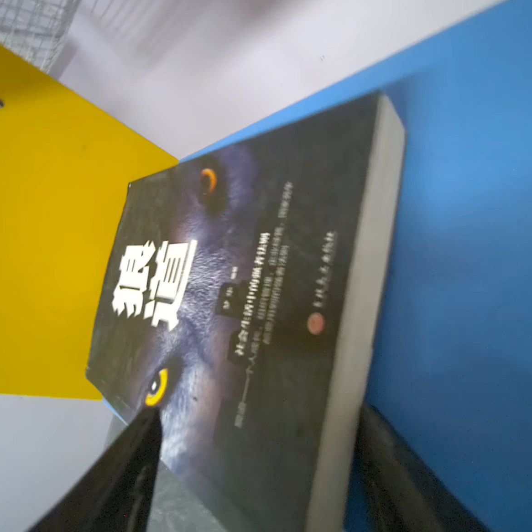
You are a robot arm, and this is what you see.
Counting only the direction the gripper points, the book is ahead of the jaw tips by 4.4cm.
The up/down offset of the book from the tool axis, in the gripper's frame, is 0.5cm up.
For the fingers to line up with the book, the hand should shift 0.8cm left.
